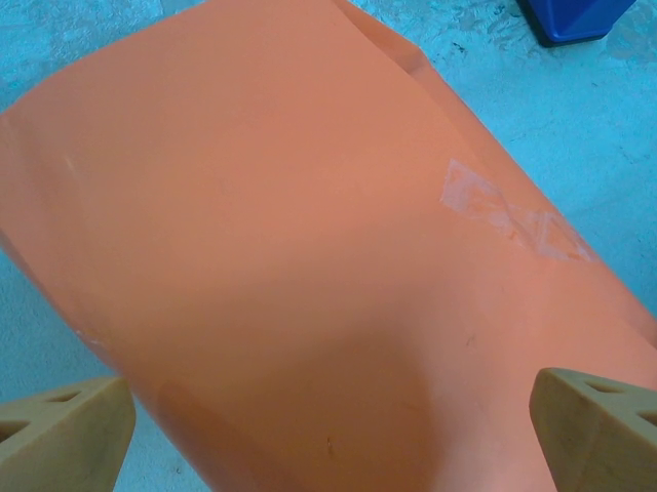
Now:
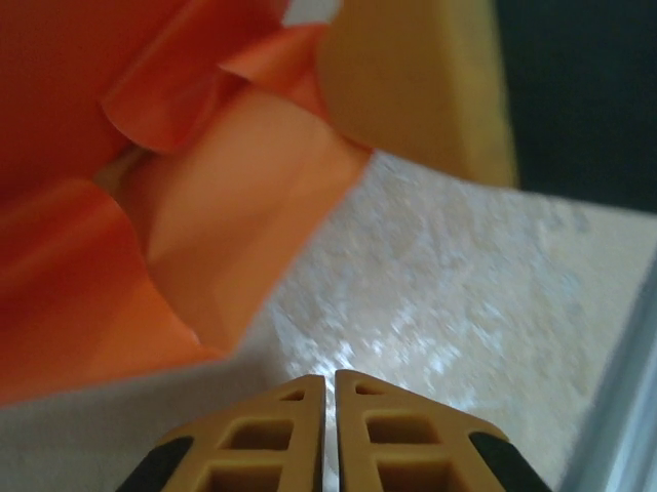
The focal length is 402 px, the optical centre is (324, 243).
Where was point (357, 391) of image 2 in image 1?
on the gripper
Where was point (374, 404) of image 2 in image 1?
on the gripper
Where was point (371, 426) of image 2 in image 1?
on the gripper
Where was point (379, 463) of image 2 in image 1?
on the gripper
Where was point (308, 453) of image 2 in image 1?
on the gripper
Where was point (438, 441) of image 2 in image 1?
on the gripper
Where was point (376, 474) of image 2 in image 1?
on the gripper
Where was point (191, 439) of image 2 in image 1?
on the gripper
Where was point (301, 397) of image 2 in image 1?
on the gripper
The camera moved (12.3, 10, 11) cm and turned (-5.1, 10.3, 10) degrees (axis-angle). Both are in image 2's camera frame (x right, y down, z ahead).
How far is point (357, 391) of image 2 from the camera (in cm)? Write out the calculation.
In image 1: it moves with the camera, so can't triangulate
Estimated depth ≈ 8.1 cm
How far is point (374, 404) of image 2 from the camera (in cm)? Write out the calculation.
In image 1: it moves with the camera, so can't triangulate
Estimated depth ≈ 7.4 cm
